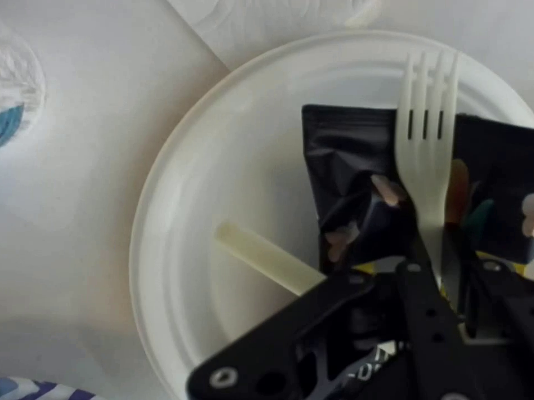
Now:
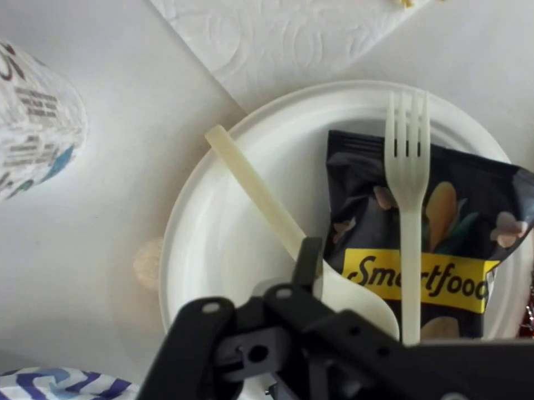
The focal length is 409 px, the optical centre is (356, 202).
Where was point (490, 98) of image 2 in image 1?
[516, 56]
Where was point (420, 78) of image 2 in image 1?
[433, 32]
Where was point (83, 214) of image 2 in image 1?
[41, 194]
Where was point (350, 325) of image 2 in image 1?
on the gripper
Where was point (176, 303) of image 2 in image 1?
[152, 298]
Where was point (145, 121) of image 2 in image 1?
[112, 83]
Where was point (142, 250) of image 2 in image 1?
[113, 237]
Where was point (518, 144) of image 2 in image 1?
out of view
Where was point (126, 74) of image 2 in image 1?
[88, 26]
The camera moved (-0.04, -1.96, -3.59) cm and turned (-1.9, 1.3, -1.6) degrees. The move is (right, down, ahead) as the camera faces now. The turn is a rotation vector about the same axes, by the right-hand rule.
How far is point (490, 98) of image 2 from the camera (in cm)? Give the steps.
Match in image 1: (516, 56)
Lens distortion: small
With the camera's turn undone = (516, 56) rotated by (1.9, -1.3, 1.6) degrees = (511, 46)
Disparity in y = 46 − 98 = -52 px
Pixels from centre = 46 − 202 = -156 px
Depth = (focal length × move down − pixels from centre × move ahead) / disparity = (409 × (-1.96) − (-156) × (-3.59)) / (-52) = (-801.64 − 560.04) / (-52) = -1361.68 / (-52) = 26.2 cm
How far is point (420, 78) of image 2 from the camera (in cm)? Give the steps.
Match in image 1: (433, 32)
Lens distortion: small
With the camera's turn undone = (433, 32) rotated by (1.9, -1.3, 1.6) degrees = (429, 19)
Disparity in y = 19 − 78 = -59 px
Pixels from centre = 19 − 202 = -183 px
Depth = (focal length × move down − pixels from centre × move ahead) / disparity = (409 × (-1.96) − (-183) × (-3.59)) / (-59) = (-801.64 − 656.97) / (-59) = -1458.61 / (-59) = 24.7 cm
